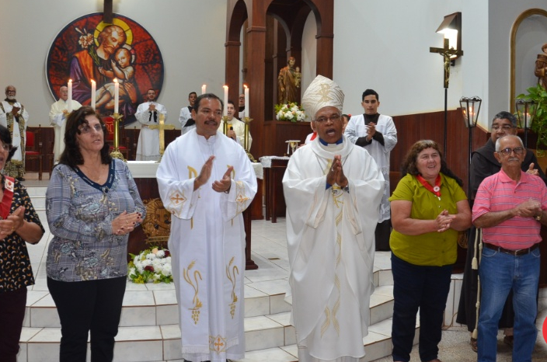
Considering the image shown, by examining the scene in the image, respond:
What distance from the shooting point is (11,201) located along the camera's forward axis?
113 inches

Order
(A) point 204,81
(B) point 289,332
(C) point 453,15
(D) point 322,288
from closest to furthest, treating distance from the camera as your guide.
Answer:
(D) point 322,288, (B) point 289,332, (C) point 453,15, (A) point 204,81

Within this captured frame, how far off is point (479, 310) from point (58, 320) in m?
2.93

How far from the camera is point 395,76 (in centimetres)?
782

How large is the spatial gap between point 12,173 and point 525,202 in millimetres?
8244

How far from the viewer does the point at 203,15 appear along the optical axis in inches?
535

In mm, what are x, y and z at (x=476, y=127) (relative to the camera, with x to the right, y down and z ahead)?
(2183, -580, 6252)

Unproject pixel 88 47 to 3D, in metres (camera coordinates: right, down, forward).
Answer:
(-4.03, -2.92, 12.82)

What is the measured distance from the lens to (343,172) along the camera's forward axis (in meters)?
3.53

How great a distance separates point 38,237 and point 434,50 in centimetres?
454

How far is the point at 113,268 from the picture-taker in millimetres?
2999

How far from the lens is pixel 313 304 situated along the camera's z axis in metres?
3.53

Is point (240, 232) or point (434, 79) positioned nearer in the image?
point (240, 232)

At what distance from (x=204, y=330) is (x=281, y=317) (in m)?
1.00

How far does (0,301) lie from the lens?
2.85 meters

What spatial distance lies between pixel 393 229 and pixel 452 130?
3.13 meters

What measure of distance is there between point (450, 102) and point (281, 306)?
3.47 meters

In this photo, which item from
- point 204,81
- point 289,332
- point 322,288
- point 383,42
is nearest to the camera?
point 322,288

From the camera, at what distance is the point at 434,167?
3691 millimetres

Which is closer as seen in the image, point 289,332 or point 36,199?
point 289,332

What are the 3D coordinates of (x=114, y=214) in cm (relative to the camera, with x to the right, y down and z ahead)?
(-80, 17, 298)

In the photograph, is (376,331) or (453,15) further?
(453,15)

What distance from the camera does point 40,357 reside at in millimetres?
3821
